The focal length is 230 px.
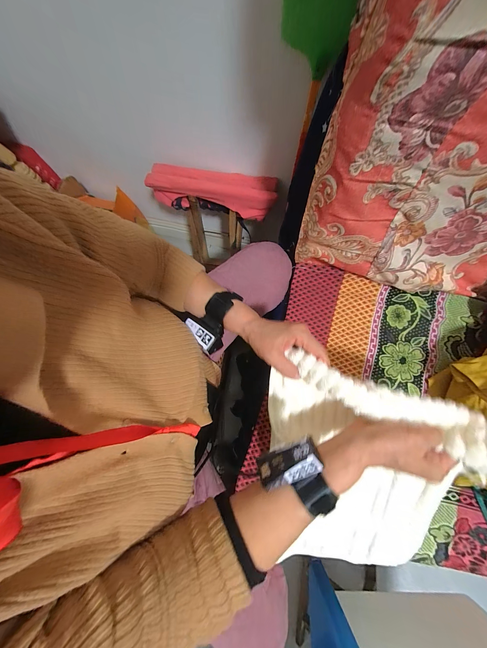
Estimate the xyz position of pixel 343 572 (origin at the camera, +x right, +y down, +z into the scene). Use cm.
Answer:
(39.4, 98.0, 89.9)

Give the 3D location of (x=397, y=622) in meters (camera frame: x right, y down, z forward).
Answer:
(0.307, 0.596, 0.454)

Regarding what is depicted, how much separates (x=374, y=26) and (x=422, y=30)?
4.9 cm

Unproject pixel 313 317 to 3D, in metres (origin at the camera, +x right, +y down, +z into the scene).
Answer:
(0.151, -0.015, 0.493)

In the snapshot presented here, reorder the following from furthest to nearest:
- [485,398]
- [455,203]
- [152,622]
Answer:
[485,398], [455,203], [152,622]

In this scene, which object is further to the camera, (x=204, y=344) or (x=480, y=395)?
(x=480, y=395)

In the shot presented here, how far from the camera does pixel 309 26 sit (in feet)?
1.09

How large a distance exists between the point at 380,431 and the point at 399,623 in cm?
54.0

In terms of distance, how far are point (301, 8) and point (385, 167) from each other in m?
0.24

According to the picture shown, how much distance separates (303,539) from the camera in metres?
0.42

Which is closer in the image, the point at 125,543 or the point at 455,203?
the point at 125,543

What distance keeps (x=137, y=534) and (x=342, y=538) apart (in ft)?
1.27

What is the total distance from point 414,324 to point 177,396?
1.615ft

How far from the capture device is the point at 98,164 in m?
0.66

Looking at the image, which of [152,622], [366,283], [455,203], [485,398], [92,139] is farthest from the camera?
[92,139]

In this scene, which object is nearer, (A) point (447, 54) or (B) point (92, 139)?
(A) point (447, 54)

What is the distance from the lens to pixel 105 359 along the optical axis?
0.21 m

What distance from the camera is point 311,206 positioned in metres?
0.38

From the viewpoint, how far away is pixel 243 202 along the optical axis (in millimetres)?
582

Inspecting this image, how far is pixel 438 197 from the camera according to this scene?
0.997ft

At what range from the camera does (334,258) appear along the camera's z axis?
17.39 inches

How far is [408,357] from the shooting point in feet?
1.53

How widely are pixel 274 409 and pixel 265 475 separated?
9.7cm
